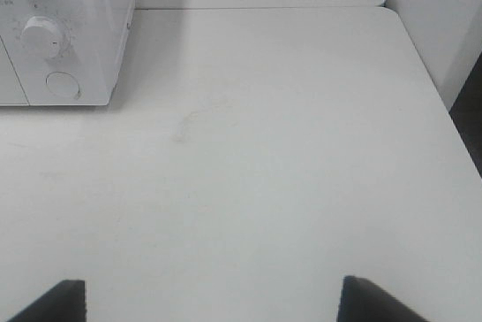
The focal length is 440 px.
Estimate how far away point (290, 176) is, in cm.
44.6
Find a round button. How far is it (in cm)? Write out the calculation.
Position in the image: (62, 83)
Endpoints: (46, 80), (79, 88)
Size in the image = sqrt((79 - 46)^2 + (88 - 80)^2) = 34 px
Physical size: about 3.4 cm
Distance = focal length * physical size / size in the image = 440 * 3.4 / 34 = 44.0 cm
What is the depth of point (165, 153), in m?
0.470
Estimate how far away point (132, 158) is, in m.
0.466
